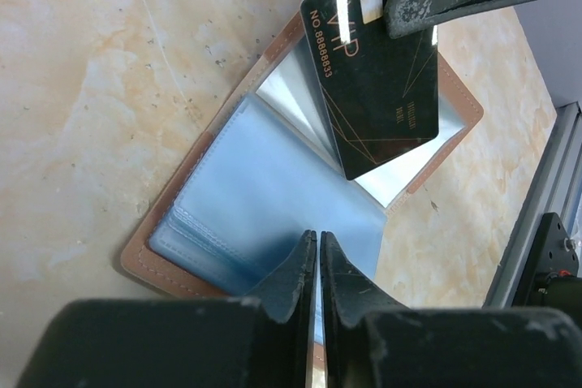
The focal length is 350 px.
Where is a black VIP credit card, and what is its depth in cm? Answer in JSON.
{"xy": [377, 71], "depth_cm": 14.2}
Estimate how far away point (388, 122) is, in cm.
15.9
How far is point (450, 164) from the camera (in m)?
0.248
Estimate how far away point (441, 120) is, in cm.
16.8
